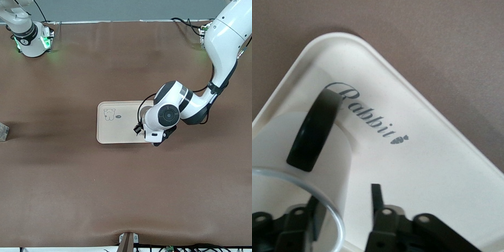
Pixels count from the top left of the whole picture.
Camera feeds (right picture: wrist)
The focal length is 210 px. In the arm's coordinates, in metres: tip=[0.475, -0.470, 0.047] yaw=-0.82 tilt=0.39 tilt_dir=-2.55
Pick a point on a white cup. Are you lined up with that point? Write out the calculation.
White cup: at (283, 148)
Spot straight below the gripper: (348, 203)
Error right in the image ≈ -0.034 m
Error up in the image ≈ 0.060 m
Image right, in the arm's axes = (cos(yaw), sin(yaw)) = (cos(-0.82), sin(-0.82)) = (0.682, -0.731)
Image up, in the arm's axes = (-sin(yaw), cos(yaw)) = (0.731, 0.682)
Move = error right * image right + error up * image up = -0.034 * (0.682, -0.731) + 0.060 * (0.731, 0.682) = (0.021, 0.066) m
Target = tip + move = (0.475, -0.470) + (0.021, 0.066) = (0.496, -0.404) m
Length of the move = sqrt(0.021^2 + 0.066^2) = 0.069 m
Lined up (within 0.02 m)? 0.069 >= 0.02, so no
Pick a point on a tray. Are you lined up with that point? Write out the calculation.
Tray: at (441, 170)
Spot straight below the gripper: (348, 203)
Error right in the image ≈ 0.086 m
Error up in the image ≈ -0.008 m (as if seen from straight overhead; perspective puts the point's pixel above the landing spot)
Image right, in the arm's axes = (cos(yaw), sin(yaw)) = (cos(-0.82), sin(-0.82)) = (0.682, -0.731)
Image up, in the arm's axes = (-sin(yaw), cos(yaw)) = (0.731, 0.682)
Move = error right * image right + error up * image up = 0.086 * (0.682, -0.731) + (-0.008) * (0.731, 0.682) = (0.053, -0.068) m
Target = tip + move = (0.475, -0.470) + (0.053, -0.068) = (0.528, -0.538) m
Length of the move = sqrt(0.053^2 + (-0.068)^2) = 0.086 m
Lined up (within 0.02 m)? 0.086 >= 0.02, so no
